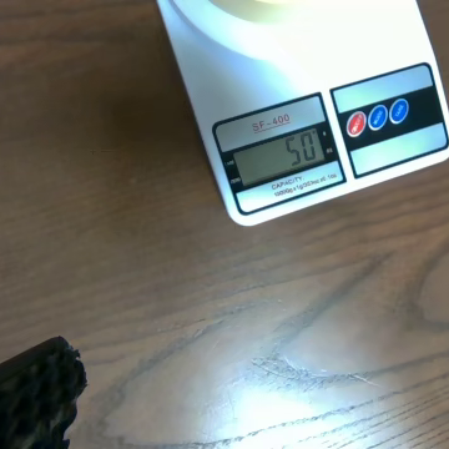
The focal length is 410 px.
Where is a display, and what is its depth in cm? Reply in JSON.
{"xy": [291, 154], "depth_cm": 23.8}
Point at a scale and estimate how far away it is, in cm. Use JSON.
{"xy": [311, 72], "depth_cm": 23.7}
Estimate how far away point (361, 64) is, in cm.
24.2
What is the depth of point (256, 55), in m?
0.226
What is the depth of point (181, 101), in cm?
24.8
